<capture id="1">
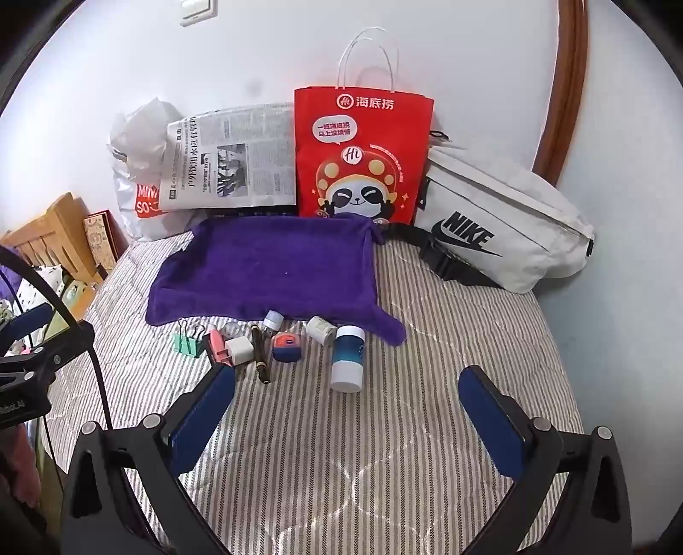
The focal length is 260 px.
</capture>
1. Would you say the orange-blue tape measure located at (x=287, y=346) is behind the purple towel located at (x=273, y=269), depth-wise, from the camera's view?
no
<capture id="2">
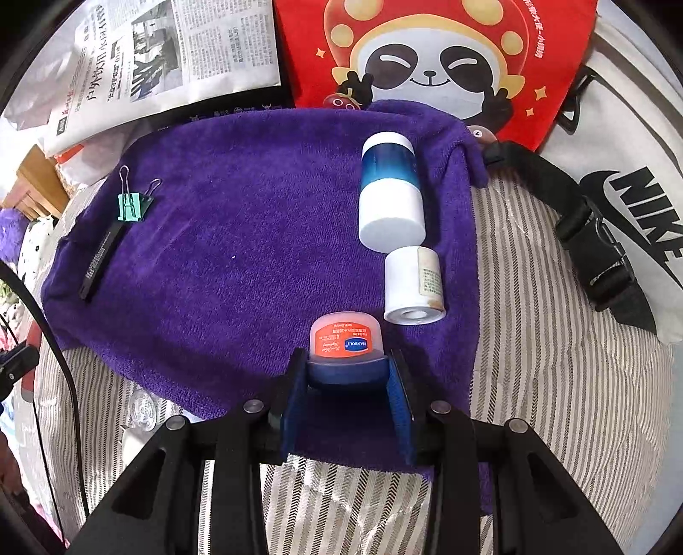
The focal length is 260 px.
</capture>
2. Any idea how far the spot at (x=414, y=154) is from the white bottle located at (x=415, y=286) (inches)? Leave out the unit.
3.6
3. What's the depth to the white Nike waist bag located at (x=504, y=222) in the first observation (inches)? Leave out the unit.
14.1
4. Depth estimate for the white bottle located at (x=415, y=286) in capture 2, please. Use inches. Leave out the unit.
4.5
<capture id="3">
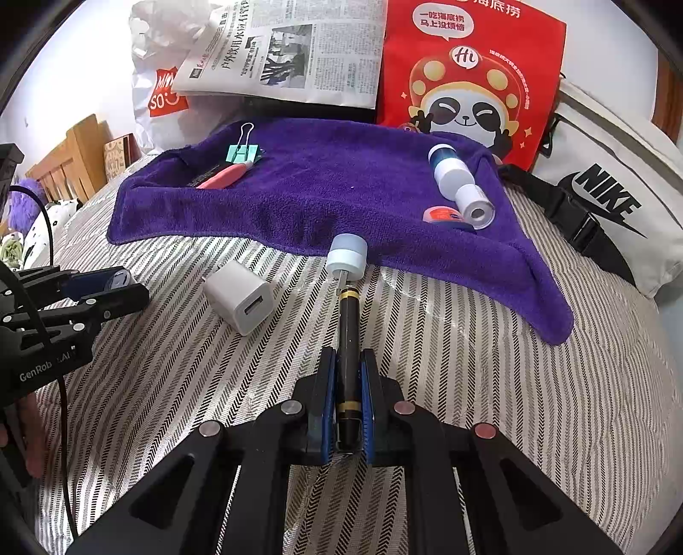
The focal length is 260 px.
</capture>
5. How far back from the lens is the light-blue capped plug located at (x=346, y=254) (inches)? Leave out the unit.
5.8
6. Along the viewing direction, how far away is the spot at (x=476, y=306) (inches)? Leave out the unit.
5.9
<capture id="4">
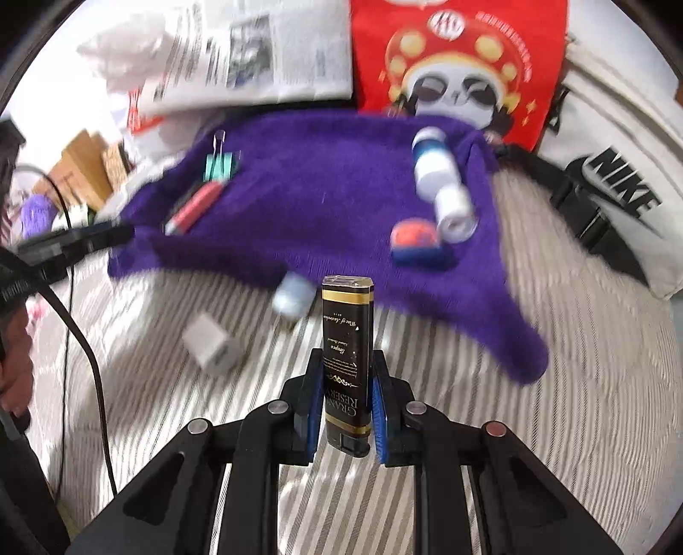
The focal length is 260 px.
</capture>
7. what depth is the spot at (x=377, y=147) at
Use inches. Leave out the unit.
10.0
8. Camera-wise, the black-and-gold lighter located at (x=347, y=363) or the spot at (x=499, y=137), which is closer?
black-and-gold lighter located at (x=347, y=363)
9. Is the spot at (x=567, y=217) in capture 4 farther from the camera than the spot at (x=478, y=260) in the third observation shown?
yes
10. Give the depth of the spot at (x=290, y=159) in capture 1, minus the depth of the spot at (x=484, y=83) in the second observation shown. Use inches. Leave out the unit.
11.5
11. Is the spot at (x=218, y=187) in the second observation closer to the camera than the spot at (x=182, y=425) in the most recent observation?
no
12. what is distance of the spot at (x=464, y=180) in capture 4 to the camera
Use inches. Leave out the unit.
7.9
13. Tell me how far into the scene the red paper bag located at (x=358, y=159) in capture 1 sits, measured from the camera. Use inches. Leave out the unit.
16.4
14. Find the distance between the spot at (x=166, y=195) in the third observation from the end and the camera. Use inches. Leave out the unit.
7.3
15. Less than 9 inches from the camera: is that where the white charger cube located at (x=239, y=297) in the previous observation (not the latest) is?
yes
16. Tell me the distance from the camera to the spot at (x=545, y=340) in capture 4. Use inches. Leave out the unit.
5.7
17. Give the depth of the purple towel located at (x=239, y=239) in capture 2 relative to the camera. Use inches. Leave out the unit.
6.3
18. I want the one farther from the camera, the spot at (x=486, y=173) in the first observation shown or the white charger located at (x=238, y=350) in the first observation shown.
spot at (x=486, y=173) in the first observation shown
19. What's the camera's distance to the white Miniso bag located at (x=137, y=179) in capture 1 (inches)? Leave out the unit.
13.2
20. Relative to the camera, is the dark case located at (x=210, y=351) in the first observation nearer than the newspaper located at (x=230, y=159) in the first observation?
yes
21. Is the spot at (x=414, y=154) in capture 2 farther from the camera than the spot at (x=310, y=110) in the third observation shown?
no
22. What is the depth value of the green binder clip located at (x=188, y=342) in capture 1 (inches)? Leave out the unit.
12.1
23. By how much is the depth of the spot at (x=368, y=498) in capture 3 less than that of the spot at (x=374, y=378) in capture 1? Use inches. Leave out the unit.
8.7
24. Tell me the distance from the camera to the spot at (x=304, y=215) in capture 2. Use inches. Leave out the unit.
6.5
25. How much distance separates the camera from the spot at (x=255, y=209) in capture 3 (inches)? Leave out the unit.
6.1
